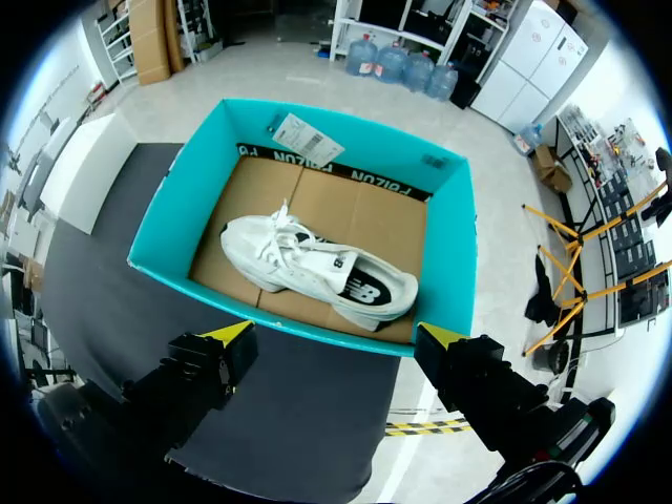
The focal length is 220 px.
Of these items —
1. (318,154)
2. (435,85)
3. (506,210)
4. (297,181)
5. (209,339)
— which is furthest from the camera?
(435,85)

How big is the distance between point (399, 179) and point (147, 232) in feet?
1.310

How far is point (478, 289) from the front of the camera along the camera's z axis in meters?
1.201

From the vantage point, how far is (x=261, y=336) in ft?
1.032

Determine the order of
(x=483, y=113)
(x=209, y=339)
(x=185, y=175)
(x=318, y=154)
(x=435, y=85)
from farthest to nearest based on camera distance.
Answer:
(x=483, y=113) → (x=435, y=85) → (x=318, y=154) → (x=185, y=175) → (x=209, y=339)

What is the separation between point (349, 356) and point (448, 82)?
2424 millimetres

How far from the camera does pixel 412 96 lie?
177.4 centimetres

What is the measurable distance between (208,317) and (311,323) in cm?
17.4

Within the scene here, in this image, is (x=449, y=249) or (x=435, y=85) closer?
(x=449, y=249)

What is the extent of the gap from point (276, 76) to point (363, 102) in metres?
0.957

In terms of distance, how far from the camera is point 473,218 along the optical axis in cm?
24.4

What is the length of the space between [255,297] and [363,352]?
190 millimetres

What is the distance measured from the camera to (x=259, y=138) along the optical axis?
1.147 ft

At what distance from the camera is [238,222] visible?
1.001ft

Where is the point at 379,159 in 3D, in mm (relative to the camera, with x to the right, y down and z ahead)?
(68, -145, 339)

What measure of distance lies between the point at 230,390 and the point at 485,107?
117.16 inches

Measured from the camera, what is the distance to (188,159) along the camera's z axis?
246 mm

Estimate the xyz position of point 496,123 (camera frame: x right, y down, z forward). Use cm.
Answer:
(194.9, -153.1, 189.9)

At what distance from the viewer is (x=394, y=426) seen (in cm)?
91.1

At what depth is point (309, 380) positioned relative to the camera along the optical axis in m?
0.301

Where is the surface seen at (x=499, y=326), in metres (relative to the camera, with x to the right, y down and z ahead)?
(1.084, 0.526, 1.137)

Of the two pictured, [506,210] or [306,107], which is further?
[506,210]
